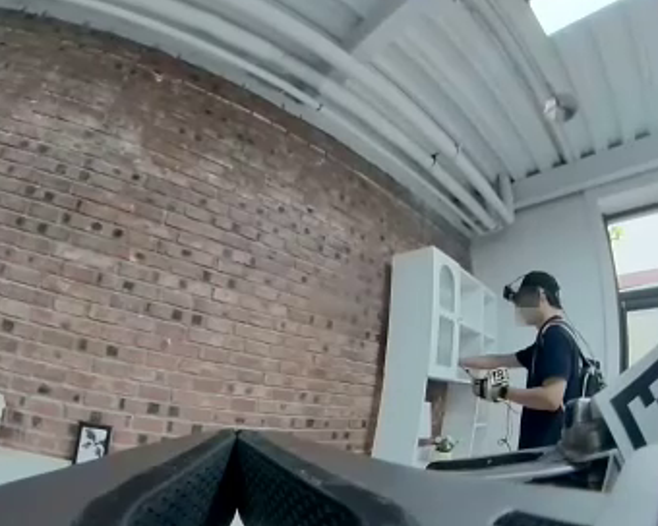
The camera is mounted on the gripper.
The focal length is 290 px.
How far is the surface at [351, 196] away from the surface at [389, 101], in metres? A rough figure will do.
0.55 m
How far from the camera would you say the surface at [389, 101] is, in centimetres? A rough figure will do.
151 cm
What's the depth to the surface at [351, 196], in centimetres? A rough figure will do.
172 cm
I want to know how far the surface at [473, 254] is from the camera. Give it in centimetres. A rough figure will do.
279 cm
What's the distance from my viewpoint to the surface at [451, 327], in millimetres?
1592 mm
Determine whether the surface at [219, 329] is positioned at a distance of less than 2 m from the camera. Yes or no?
Yes
